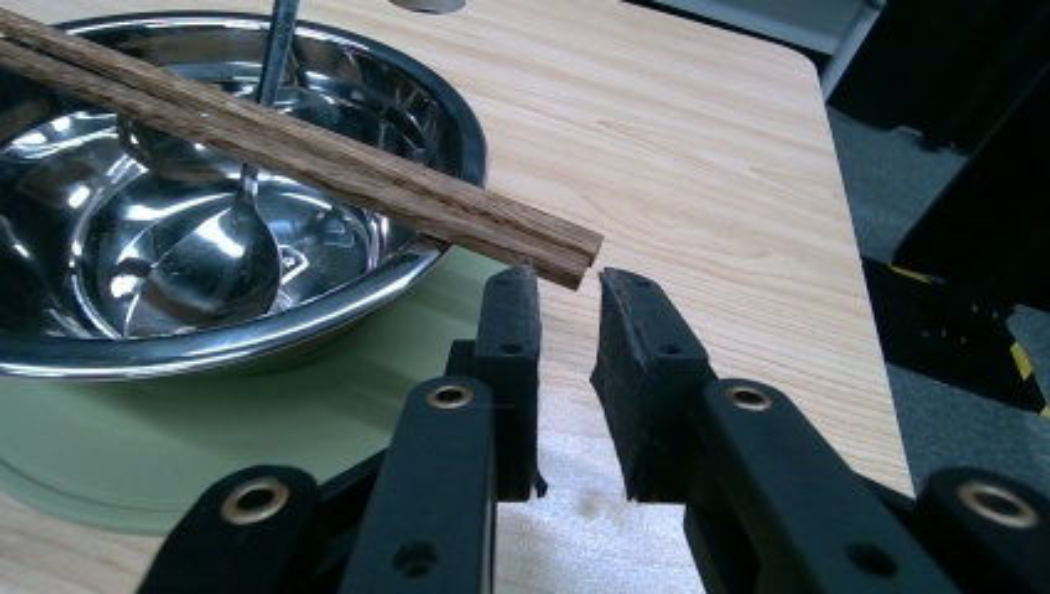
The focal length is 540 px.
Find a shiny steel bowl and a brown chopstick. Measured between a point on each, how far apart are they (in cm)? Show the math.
Shiny steel bowl: at (110, 184), depth ≈ 15.4 cm
Brown chopstick: at (461, 214), depth ≈ 10.0 cm
Gap in the image plane ≈ 10.9 cm
Depth gap = 15.4 − 10.0 = 5.4 cm
Total distance = √(gap in the image plane² + depth gap²) = √(10.9² + 5.4²) = 12.2 cm
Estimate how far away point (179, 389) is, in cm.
13.5
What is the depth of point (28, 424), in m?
0.12
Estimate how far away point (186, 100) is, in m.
0.10
